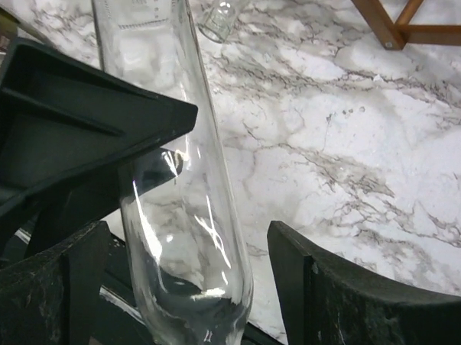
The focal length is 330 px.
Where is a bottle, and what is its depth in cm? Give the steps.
Location: (189, 259)
Opposite edges: (120, 190), (226, 173)
Size in the image = √((226 - 120)² + (190 - 173)²) = 107 px
True size ≈ 5.3 cm
Depth = focal length × true size / size in the image = 330 × 5.3 / 107 = 16.3 cm
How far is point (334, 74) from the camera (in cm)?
36.8
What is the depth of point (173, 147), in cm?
16.2
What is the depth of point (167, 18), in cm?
16.5
